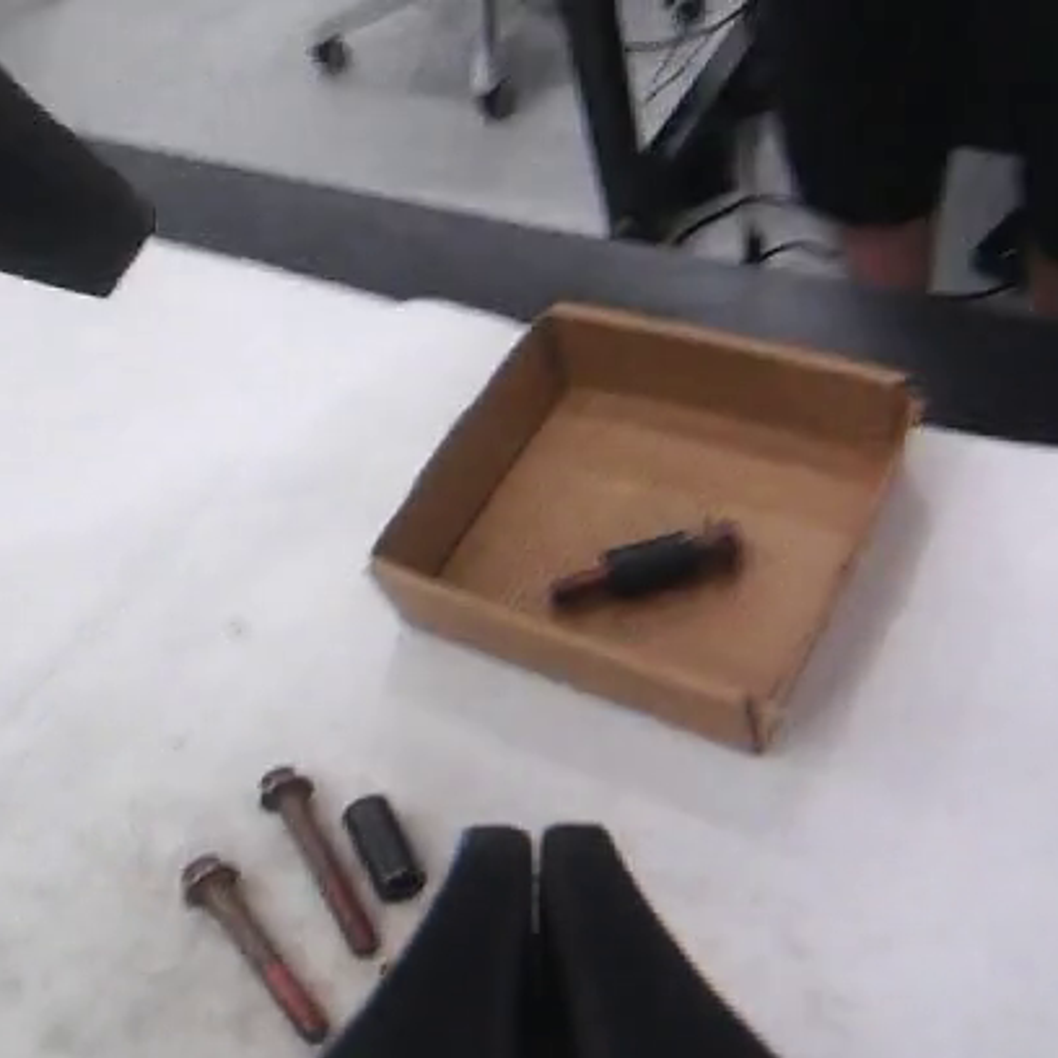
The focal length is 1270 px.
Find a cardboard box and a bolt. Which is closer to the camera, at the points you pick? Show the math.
Cardboard box: at (621, 429), depth ≈ 53.5 cm
Bolt: at (211, 888), depth ≈ 42.9 cm
Depths: 42.9 < 53.5
Closer to the camera: bolt
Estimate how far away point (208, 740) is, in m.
0.478
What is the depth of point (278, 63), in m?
2.136
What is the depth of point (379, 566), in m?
0.463
